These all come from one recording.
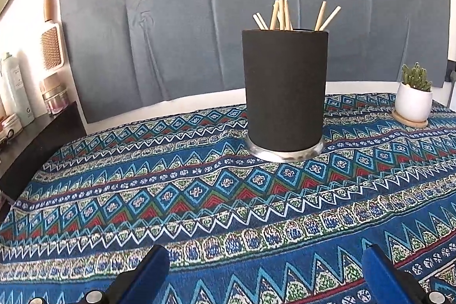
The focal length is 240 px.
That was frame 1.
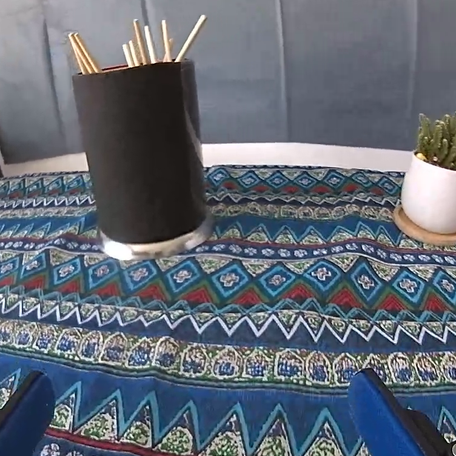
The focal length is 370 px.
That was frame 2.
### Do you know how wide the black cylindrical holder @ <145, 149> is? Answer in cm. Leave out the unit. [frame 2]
9.8

